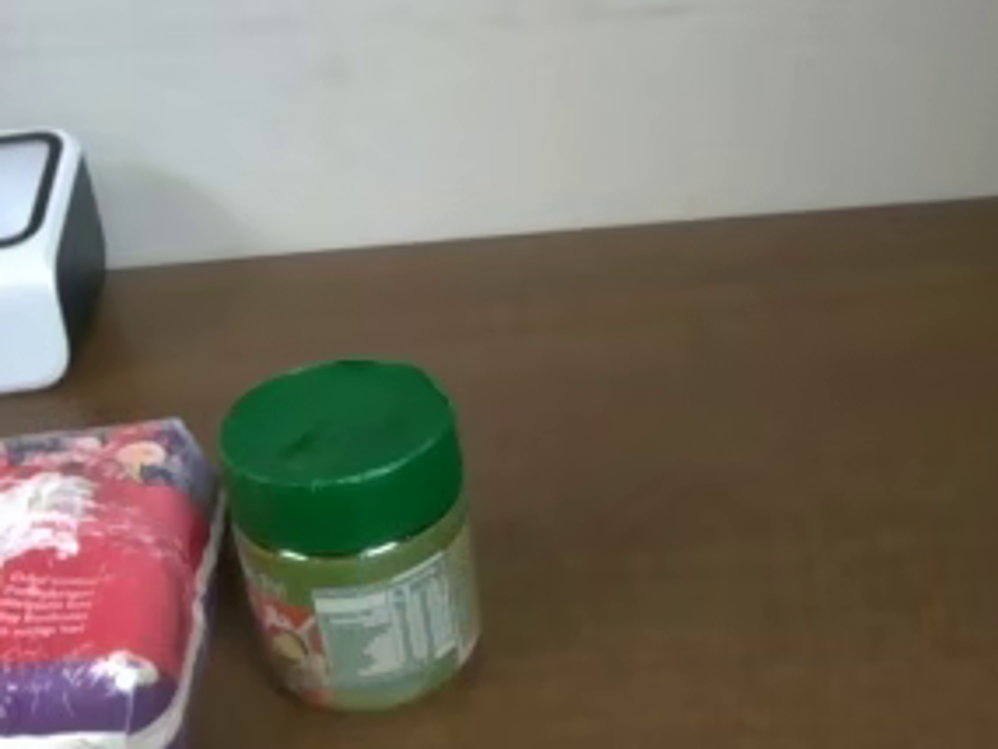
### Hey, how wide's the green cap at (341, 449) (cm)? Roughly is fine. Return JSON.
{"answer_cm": 6}

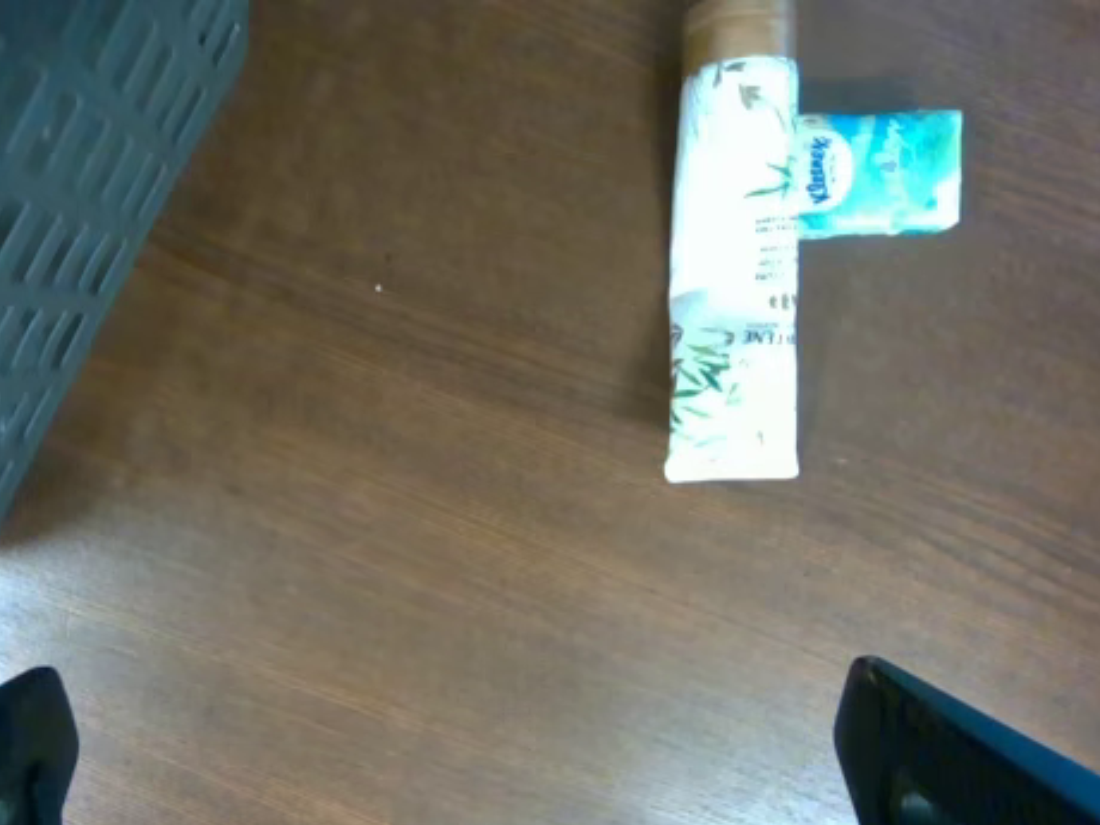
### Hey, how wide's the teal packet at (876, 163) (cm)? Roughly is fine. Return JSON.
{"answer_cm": 5}

